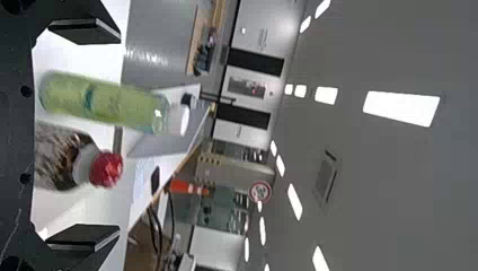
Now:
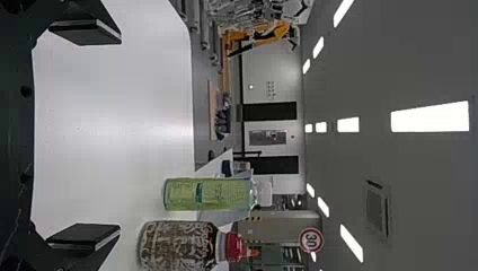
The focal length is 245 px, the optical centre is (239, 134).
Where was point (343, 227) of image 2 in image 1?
[291, 186]
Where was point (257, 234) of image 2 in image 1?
[213, 176]
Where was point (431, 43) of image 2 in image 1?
[431, 30]
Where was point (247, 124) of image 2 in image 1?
[229, 69]
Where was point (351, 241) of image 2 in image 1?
[294, 199]
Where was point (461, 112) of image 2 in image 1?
[430, 107]
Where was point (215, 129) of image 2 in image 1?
[193, 63]
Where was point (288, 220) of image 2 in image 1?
[245, 170]
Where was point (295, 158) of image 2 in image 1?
[268, 115]
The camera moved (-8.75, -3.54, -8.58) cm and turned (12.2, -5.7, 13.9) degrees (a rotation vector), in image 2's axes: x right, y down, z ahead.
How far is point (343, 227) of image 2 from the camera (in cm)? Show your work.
Match in image 1: (291, 186)
Lens distortion: small
Corrected for the turn = (291, 186) rotated by (-12.2, 5.7, -13.9) degrees = (340, 227)
Shift in x = 340 - 343 = -3 px, too small to triangulate
Depth by eye: about 568.5 cm
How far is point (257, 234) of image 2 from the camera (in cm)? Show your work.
Match in image 1: (213, 176)
Lens distortion: small
Corrected for the turn = (213, 176) rotated by (-12.2, 5.7, -13.9) degrees = (255, 234)
Shift in x = 255 - 257 = -2 px, too small to triangulate
Depth by eye: about 815.5 cm
